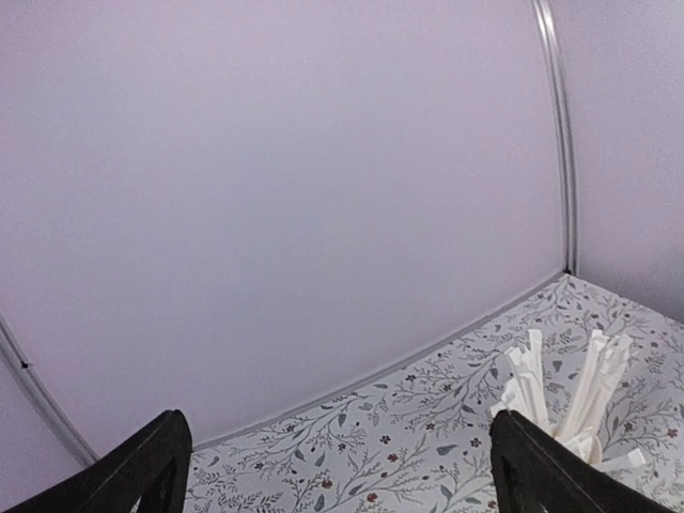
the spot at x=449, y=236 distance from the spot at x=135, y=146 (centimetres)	56.2
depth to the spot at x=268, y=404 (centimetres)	63.3
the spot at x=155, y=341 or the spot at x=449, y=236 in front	spot at x=155, y=341
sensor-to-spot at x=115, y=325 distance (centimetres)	50.2
